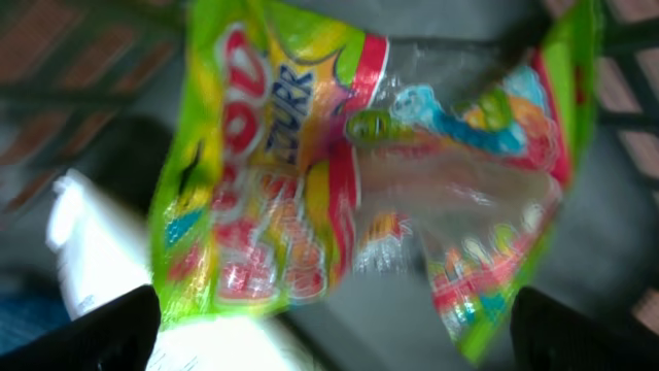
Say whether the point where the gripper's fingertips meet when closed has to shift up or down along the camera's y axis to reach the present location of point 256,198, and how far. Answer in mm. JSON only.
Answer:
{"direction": "up", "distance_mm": 30}

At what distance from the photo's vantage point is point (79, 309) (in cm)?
14.2

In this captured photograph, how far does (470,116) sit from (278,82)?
0.238 feet

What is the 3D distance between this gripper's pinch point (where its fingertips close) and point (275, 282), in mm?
39

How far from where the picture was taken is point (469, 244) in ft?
0.399

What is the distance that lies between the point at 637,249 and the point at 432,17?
14.9cm

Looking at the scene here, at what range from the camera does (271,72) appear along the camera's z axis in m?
0.125

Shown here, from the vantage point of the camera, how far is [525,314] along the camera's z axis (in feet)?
0.256

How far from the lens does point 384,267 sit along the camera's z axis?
6.95 inches

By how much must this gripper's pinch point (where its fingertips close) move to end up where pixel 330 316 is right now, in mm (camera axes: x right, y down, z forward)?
(1, 39, 91)

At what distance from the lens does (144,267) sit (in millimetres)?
134

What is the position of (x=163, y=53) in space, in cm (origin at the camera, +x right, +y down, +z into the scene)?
(-6.2, -5.0, 12.3)

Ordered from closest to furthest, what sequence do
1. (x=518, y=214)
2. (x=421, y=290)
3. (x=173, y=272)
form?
(x=518, y=214), (x=173, y=272), (x=421, y=290)

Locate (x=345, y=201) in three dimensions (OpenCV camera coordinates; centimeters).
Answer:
(0.5, 0.5, 11.6)

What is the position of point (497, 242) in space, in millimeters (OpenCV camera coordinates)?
(58, 19, 116)

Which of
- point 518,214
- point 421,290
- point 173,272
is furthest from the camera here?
point 421,290

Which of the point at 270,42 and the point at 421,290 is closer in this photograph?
the point at 270,42

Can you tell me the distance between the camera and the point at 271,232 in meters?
0.120

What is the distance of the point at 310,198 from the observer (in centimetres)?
11.9

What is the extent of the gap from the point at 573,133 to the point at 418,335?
0.131 m

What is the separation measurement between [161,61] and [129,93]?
0.058 ft

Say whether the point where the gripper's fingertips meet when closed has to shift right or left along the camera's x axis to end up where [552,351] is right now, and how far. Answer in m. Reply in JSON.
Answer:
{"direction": "right", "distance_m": 0.047}

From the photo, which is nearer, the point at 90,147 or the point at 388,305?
the point at 90,147

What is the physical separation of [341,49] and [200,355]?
0.141m

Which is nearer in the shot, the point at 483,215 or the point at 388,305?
the point at 483,215

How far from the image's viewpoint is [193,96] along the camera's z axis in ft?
0.408

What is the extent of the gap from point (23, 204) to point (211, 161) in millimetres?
91
